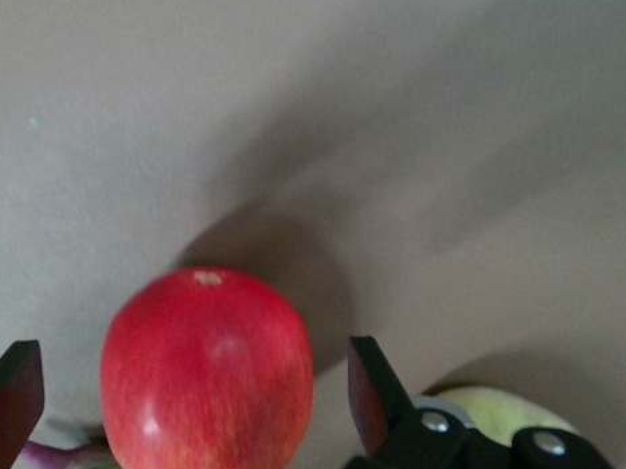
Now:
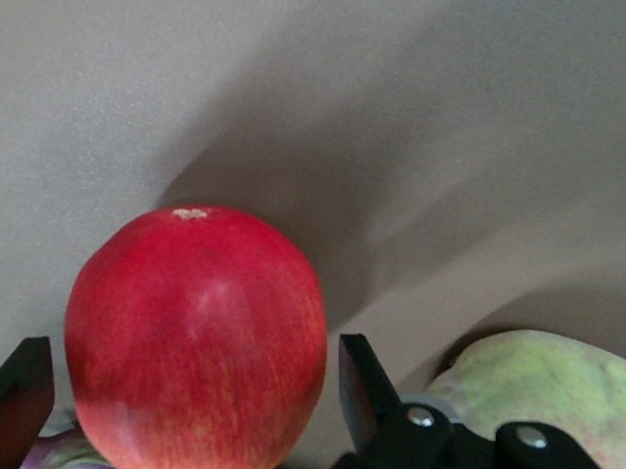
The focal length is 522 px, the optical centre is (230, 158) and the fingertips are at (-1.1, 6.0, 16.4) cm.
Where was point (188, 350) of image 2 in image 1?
[203, 393]
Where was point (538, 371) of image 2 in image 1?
[485, 425]
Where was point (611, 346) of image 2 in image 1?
[554, 407]
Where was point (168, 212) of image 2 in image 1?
[190, 276]
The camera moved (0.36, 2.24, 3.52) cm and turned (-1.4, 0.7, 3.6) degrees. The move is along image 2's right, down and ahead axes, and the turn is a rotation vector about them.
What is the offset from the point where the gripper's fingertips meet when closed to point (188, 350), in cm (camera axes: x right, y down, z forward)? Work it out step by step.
Same point in image 1: (203, 393)
Lens distortion: small, but the point shifts too little to triangulate reliably
Estimated depth ≈ 12.0 cm
Right of the camera = (x − centre x) × depth / focal length = (188 − 230) × 12.0 / 522 = -1.0 cm
Down from the camera = (y − centre y) × depth / focal length = (350 − 158) × 12.0 / 522 = 4.4 cm
From the fingertips = (right, down, depth) − fingertips = (-1.0, 4.4, 12.0) − (-1.1, 6.0, 16.4) = (0.1, -1.6, -4.4) cm
Between the fingers? no
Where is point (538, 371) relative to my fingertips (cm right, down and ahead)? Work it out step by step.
Same point in image 1: (485, 425)
Lens distortion: small
Without the rotation = (485, 425) rotated by (1.4, -0.7, -3.6) degrees = (490, 392)
Parallax in x = 490 − 538 = -48 px
Pixels from centre = 490 − 230 = 260 px
Depth = (focal length × move right − pixels from centre × move ahead) / parallax = (522 × 0.36 − 260 × 3.52) / (-48) = (187.92 − 915.2) / (-48) = -727.28 / (-48) = 15.2 cm
Right of the camera ≈ 9.1 cm
Down from the camera ≈ 6.3 cm
From the fingertips = (right, down, depth) − fingertips = (9.1, 6.3, 15.2) − (-1.1, 6.0, 16.4) = (10.2, 0.3, -1.2) cm
Between the fingers? no
